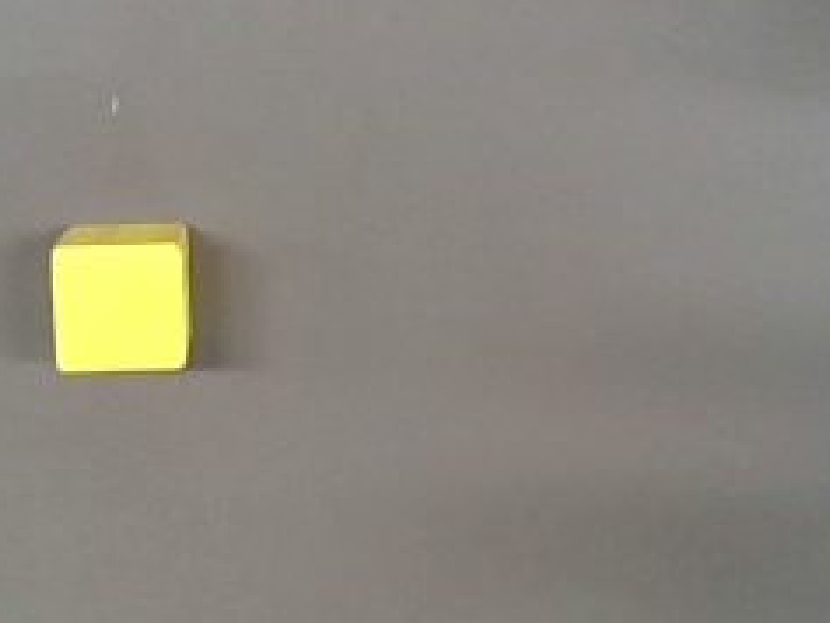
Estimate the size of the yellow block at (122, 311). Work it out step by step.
Physical size ≈ 5.5 cm
Endpoints: (122, 225), (122, 369)
Apparent size = 369 - 225 = 144 px
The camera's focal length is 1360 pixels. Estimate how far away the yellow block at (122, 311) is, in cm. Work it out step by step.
Distance from the camera = focal length · physical size / apparent size = 1360 · 5.5 / 144 = 51.9 cm
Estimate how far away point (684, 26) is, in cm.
54.9
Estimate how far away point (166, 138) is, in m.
0.555
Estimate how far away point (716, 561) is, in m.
0.592
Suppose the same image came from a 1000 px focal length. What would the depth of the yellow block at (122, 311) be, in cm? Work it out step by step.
Distance from the camera = focal length · physical size / apparent size = 1000 · 5.5 / 144 = 38.2 cm
